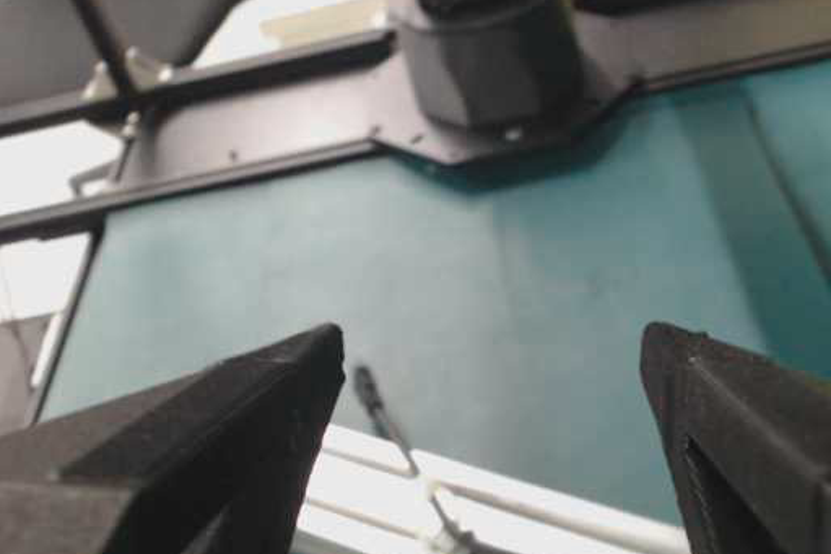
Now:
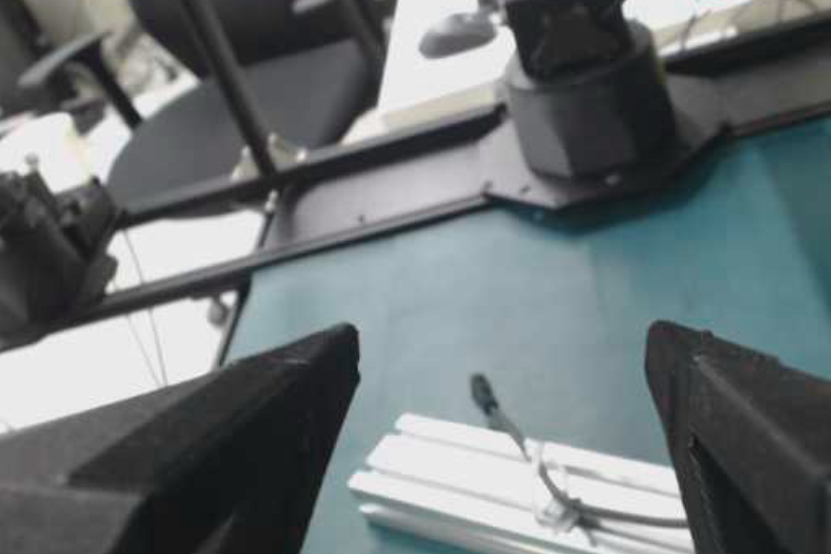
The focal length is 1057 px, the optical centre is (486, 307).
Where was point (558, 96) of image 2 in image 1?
[457, 40]
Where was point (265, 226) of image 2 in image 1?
[123, 155]
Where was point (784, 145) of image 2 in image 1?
[699, 104]
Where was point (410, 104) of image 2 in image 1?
[292, 13]
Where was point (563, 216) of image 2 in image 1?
[458, 172]
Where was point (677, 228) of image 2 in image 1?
[583, 195]
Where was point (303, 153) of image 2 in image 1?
[167, 71]
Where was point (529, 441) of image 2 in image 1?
[416, 451]
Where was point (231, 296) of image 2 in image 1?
[83, 238]
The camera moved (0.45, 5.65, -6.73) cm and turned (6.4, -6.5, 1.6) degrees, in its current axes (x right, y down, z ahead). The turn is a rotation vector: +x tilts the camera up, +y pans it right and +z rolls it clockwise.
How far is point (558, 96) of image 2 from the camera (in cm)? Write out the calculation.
In image 1: (457, 40)
Lens distortion: small
Corrected for the turn = (457, 40) rotated by (-6.4, 6.5, -1.6) degrees = (571, 161)
Disparity in y = 161 − 96 = 65 px
Pixels from centre = 161 − 307 = -146 px
Depth = (focal length × move down − pixels from centre × move ahead) / disparity = (1057 × 5.65 − (-146) × (-6.73)) / 65 = (5972.05 − 982.58) / 65 = 4989.47 / 65 = 76.8 cm
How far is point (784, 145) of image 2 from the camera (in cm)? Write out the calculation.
In image 1: (699, 104)
Lens distortion: small
Corrected for the turn = (699, 104) rotated by (-6.4, 6.5, -1.6) degrees = (819, 213)
Disparity in y = 213 − 145 = 68 px
Pixels from centre = 213 − 307 = -94 px
Depth = (focal length × move down − pixels from centre × move ahead) / disparity = (1057 × 5.65 − (-94) × (-6.73)) / 68 = (5972.05 − 632.62) / 68 = 5339.43 / 68 = 78.5 cm
